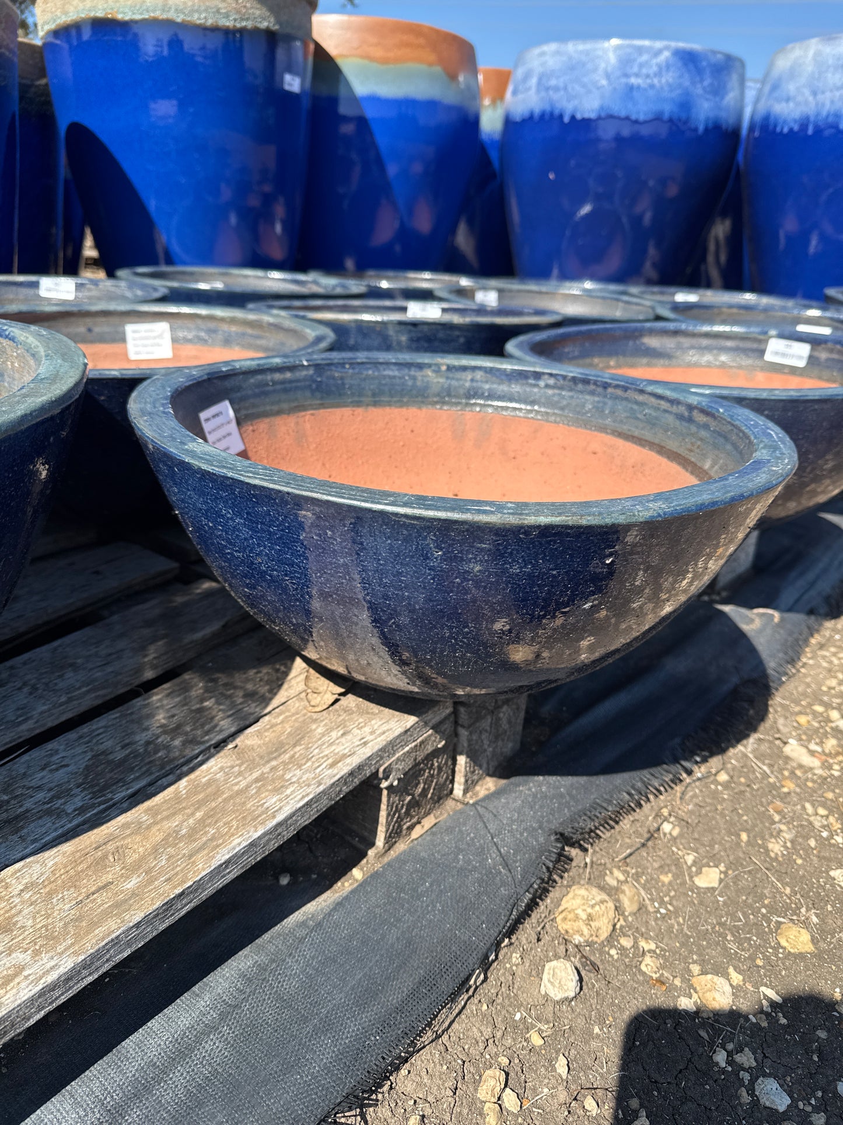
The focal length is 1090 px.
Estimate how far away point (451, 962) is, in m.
1.192
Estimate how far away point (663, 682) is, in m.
1.707
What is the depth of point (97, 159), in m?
2.869
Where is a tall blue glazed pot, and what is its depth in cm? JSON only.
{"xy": [387, 143], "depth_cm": 327.3}
